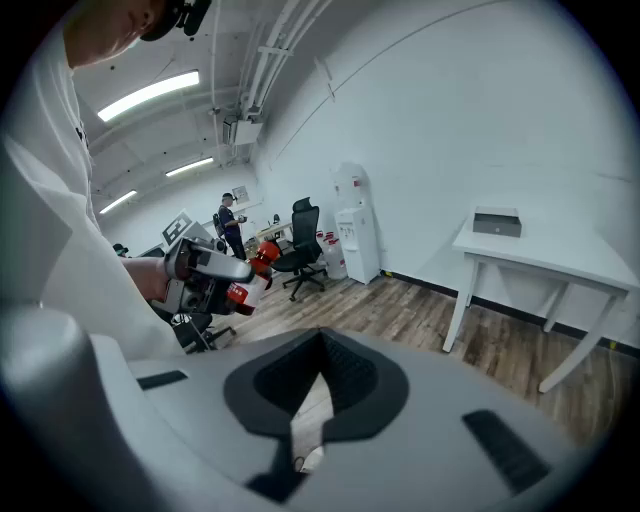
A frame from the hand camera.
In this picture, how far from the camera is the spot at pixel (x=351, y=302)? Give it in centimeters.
136.1 cm
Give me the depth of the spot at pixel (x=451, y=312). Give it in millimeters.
908 mm
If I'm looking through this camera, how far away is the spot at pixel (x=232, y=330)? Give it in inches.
52.8 in
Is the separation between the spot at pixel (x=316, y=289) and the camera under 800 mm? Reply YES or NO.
NO
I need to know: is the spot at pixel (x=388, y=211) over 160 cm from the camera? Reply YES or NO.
NO
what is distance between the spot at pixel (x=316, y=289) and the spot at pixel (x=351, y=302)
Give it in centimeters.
46.2 cm
